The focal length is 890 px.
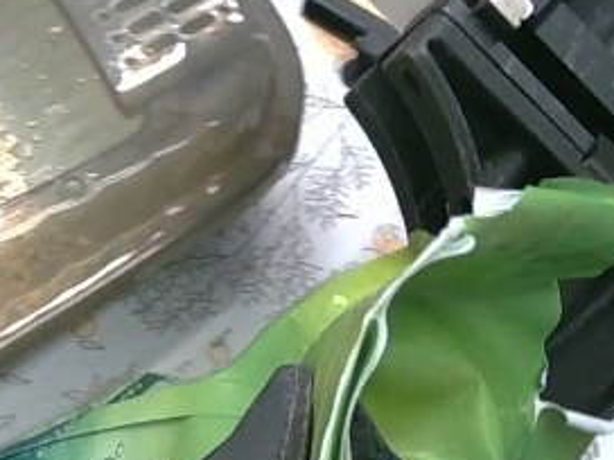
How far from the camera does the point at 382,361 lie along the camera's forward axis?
150mm

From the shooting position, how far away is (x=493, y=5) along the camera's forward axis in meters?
0.193

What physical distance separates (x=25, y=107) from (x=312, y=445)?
0.292 metres

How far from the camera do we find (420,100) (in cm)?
20.8

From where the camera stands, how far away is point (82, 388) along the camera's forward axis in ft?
1.063

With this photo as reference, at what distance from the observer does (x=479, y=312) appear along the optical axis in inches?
6.22

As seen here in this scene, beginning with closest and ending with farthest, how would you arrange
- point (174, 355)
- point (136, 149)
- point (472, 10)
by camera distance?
point (472, 10), point (136, 149), point (174, 355)

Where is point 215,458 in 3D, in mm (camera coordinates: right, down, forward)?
(-11, 27, 103)

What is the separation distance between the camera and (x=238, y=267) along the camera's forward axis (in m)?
0.362

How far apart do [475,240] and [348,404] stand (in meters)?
0.043

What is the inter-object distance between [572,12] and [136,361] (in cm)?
20.6

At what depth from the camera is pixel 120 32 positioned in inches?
11.95

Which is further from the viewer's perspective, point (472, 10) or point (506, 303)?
point (472, 10)

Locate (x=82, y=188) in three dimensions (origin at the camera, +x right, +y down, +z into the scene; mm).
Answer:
(-64, -12, 256)

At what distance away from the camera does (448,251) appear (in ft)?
0.469

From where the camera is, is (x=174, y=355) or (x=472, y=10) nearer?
(x=472, y=10)

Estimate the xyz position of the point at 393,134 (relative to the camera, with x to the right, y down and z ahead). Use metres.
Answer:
(0.024, -0.026, 0.247)

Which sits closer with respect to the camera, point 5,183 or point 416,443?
point 416,443

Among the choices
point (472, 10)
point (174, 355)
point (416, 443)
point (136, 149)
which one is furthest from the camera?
point (174, 355)

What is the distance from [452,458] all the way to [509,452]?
12 millimetres

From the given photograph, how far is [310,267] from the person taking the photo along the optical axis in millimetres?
370

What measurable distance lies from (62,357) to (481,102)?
19.6 centimetres

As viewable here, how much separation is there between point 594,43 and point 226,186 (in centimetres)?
12.9
